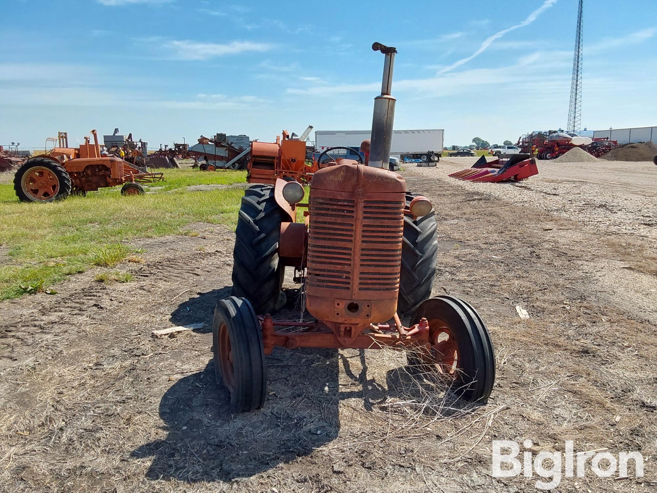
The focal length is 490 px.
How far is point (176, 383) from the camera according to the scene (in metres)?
3.61

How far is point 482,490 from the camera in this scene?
255 cm

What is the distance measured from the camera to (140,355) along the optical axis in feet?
13.3

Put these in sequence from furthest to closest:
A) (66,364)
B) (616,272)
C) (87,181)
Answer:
(87,181) > (616,272) > (66,364)

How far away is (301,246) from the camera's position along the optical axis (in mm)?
4215

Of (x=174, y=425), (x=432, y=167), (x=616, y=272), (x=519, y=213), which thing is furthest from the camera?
(x=432, y=167)

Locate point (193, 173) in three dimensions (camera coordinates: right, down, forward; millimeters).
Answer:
(-7760, -4216, 28450)

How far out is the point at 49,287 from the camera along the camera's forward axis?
560 cm

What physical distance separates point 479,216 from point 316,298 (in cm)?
952

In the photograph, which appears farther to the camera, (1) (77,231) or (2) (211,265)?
(1) (77,231)

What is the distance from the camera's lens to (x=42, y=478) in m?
2.56

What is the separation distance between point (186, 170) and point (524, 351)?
31.4 meters

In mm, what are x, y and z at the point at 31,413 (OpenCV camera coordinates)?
(-1901, 1070, 3152)

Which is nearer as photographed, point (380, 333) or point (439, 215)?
point (380, 333)

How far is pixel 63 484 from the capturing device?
252 cm

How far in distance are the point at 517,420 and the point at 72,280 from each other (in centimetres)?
513

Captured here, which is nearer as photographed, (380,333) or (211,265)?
(380,333)

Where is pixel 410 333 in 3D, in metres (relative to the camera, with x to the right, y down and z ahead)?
(0.58, 0.62, 3.51)

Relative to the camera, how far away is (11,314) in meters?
4.83

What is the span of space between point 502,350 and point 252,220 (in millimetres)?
2439

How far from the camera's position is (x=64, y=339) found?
4300 mm

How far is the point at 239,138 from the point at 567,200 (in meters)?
28.7

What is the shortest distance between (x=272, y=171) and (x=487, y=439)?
5.46 m
